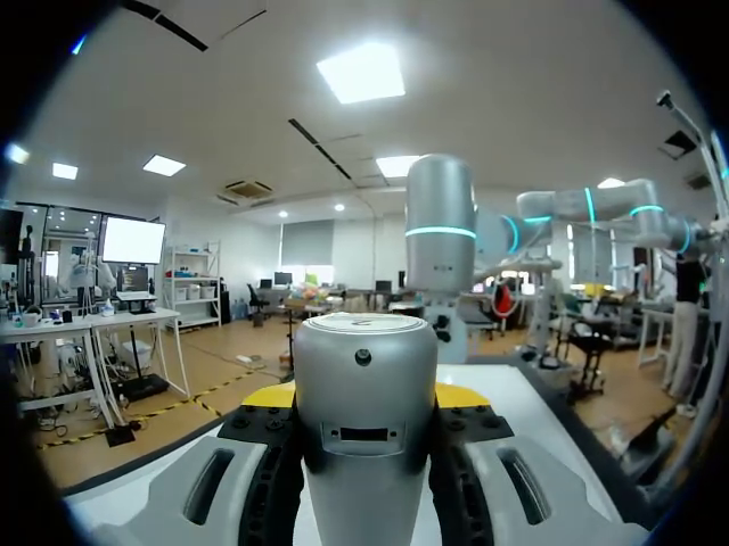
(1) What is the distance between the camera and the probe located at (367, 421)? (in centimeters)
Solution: 6.7
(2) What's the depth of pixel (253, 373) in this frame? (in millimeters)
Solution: 2240
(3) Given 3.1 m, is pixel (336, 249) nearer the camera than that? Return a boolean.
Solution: false
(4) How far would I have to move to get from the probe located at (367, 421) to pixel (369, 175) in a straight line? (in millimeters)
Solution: 3897
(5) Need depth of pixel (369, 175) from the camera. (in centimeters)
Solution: 356.2
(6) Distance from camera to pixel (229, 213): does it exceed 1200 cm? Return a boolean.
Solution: false
